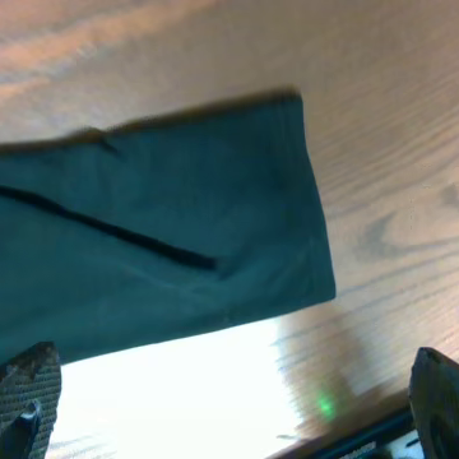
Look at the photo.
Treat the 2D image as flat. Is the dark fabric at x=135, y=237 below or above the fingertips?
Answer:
above
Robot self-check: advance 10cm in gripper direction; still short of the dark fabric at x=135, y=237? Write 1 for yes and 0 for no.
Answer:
1
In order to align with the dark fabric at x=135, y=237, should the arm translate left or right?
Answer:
left
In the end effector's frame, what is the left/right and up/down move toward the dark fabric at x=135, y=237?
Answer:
left 7.0cm; down 5.3cm
